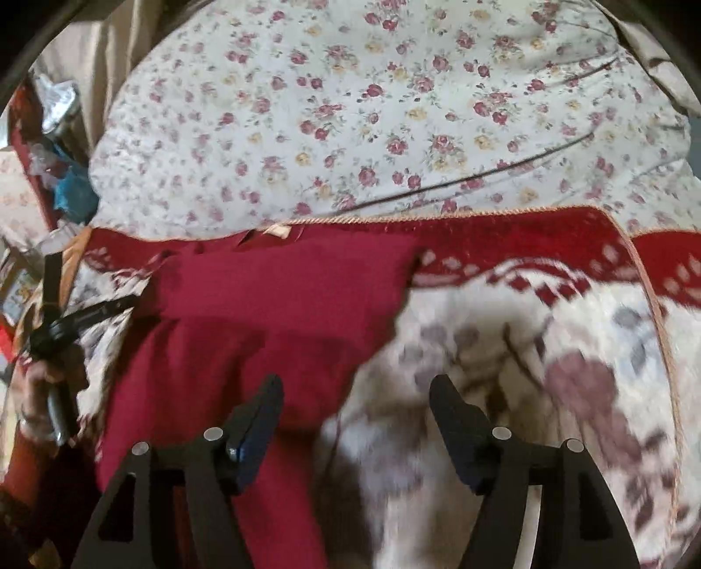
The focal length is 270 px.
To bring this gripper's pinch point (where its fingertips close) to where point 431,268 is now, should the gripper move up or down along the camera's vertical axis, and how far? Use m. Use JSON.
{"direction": "up", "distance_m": 0.085}

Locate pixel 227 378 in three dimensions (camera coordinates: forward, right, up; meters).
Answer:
(0.227, -0.116, -0.063)

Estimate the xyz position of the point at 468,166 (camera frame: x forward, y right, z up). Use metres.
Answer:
(0.298, 0.154, 0.193)

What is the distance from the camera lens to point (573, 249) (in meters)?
0.23

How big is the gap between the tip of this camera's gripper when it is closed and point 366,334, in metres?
0.09

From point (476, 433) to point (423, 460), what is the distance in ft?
0.39

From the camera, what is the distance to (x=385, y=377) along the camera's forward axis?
21.8 cm

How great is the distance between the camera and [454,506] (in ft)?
0.45

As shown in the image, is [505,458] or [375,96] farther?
[375,96]

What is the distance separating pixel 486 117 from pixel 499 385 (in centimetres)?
34.3

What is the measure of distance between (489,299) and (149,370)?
0.38m

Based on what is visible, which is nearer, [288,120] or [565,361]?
[565,361]

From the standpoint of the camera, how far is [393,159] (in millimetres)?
326

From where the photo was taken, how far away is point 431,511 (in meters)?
0.14

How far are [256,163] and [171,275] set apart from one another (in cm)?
22.4

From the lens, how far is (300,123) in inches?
13.34

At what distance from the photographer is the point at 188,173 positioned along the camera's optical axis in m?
0.42

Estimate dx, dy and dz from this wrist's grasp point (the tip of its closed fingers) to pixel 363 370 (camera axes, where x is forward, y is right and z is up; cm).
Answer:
(9.8, 0.9, -1.4)

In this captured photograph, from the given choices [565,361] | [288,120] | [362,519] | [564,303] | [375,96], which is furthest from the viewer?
[288,120]

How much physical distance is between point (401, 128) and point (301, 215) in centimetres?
20.6

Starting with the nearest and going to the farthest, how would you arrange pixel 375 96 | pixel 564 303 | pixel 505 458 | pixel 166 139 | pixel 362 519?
pixel 505 458 < pixel 362 519 < pixel 564 303 < pixel 375 96 < pixel 166 139

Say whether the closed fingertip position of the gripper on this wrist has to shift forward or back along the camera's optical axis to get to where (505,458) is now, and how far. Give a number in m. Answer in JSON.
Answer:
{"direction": "back", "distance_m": 0.069}

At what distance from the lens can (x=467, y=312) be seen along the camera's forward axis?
0.24m

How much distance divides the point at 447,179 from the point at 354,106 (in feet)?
0.58

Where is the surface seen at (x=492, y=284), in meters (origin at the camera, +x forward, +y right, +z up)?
(0.254, 0.147, 0.028)

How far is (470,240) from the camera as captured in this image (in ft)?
1.03

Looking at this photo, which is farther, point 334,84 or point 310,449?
point 334,84
